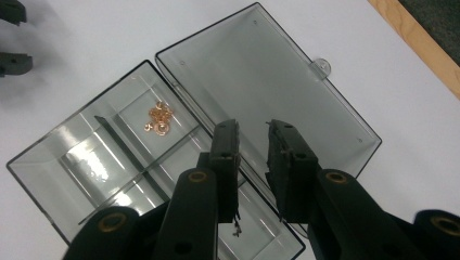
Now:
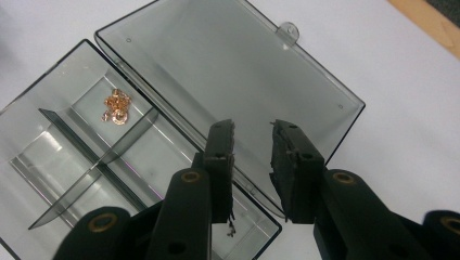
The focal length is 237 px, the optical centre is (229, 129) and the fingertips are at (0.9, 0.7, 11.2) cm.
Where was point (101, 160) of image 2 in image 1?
[145, 169]
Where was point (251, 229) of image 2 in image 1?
[270, 241]
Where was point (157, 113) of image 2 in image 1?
[198, 129]
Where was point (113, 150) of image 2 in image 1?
[157, 159]
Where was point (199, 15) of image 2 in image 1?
[242, 43]
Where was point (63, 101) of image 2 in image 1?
[112, 109]
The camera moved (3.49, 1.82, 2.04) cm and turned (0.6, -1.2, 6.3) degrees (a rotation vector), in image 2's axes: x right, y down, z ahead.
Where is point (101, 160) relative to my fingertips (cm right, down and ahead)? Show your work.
Match in image 1: (145, 169)
Lens distortion: small
Corrected for the turn = (145, 169) rotated by (-0.6, 1.2, -6.3) degrees = (155, 180)
Parallax in x = 155 - 101 = 54 px
Pixels from centre = 155 - 229 = -74 px
Depth = (focal length * move right - pixels from centre * move ahead) / parallax = (237 * 3.49 - (-74) * 2.04) / 54 = (827.13 - (-150.96)) / 54 = 978.09 / 54 = 18.1 cm
Right of the camera = (x - centre x) * depth / focal length = (101 - 229) * 18.1 / 237 = -9.8 cm
Down from the camera = (y - centre y) * depth / focal length = (160 - 129) * 18.1 / 237 = 2.4 cm
From the fingertips = (right, down, depth) - fingertips = (-9.8, 2.4, 18.1) - (0.9, 0.7, 11.2) = (-10.7, 1.7, 6.9) cm
Between the fingers? no
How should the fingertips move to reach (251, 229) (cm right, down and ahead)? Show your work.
Match in image 1: (270, 241)
Lens distortion: small
Corrected for the turn = (270, 241) rotated by (-0.6, 1.2, -6.3) degrees = (288, 239)
Parallax in x = 288 - 251 = 37 px
Pixels from centre = 288 - 229 = 59 px
Depth = (focal length * move right - pixels from centre * move ahead) / parallax = (237 * 3.49 - 59 * 2.04) / 37 = (827.13 - 120.36) / 37 = 706.77 / 37 = 19.1 cm
Right of the camera = (x - centre x) * depth / focal length = (251 - 229) * 19.1 / 237 = 1.8 cm
Down from the camera = (y - centre y) * depth / focal length = (229 - 129) * 19.1 / 237 = 8.1 cm
From the fingertips = (right, down, depth) - fingertips = (1.8, 8.1, 19.1) - (0.9, 0.7, 11.2) = (0.9, 7.4, 7.9) cm
Between the fingers? no
